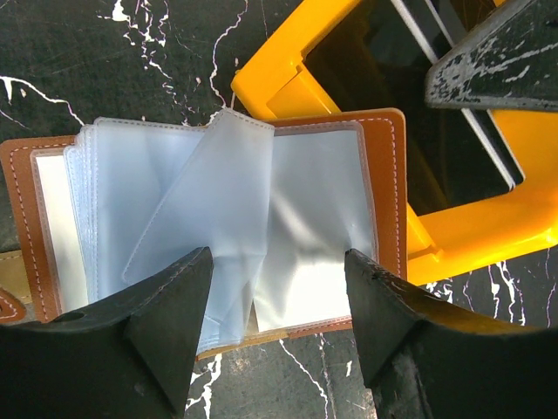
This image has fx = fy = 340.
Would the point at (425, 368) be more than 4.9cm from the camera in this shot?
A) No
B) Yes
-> B
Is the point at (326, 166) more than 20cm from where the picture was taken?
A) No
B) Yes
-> A
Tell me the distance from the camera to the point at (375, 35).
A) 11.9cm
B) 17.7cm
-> A
